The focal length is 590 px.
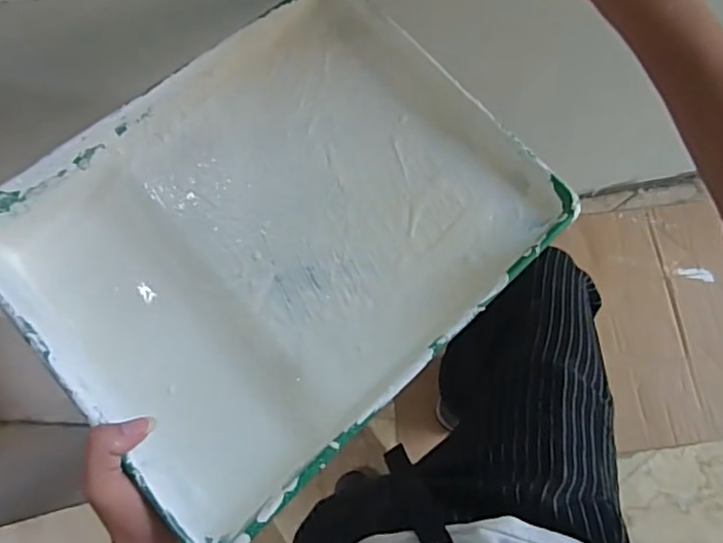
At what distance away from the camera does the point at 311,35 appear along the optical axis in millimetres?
472

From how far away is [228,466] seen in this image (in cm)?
41.4

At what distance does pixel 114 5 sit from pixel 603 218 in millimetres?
1054

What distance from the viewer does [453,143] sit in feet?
1.50

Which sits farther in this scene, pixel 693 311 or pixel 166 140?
pixel 693 311

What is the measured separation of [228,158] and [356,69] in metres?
0.12

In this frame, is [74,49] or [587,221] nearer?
[74,49]

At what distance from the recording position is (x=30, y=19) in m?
0.44

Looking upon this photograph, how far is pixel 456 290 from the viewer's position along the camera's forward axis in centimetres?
43.7

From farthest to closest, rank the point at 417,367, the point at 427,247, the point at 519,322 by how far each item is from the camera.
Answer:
the point at 519,322 > the point at 427,247 > the point at 417,367

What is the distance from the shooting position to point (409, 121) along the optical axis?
461 mm

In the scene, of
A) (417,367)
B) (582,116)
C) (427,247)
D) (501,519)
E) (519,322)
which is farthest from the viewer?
(582,116)

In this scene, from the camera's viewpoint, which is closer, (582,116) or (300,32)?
(300,32)

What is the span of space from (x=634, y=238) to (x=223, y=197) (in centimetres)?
103.0

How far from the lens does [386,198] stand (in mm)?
451

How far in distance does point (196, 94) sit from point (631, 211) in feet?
3.52

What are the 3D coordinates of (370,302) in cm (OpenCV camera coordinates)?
(0.6, 2.3, 43.5)

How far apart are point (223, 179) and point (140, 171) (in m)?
0.06

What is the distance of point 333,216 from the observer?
0.45 m

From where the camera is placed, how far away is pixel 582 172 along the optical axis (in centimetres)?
123.2

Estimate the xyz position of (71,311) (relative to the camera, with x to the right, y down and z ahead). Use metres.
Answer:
(-0.207, 0.028, 0.422)

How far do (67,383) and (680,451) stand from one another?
1.14 metres

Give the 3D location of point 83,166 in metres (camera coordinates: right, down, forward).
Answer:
(-0.203, -0.077, 0.426)
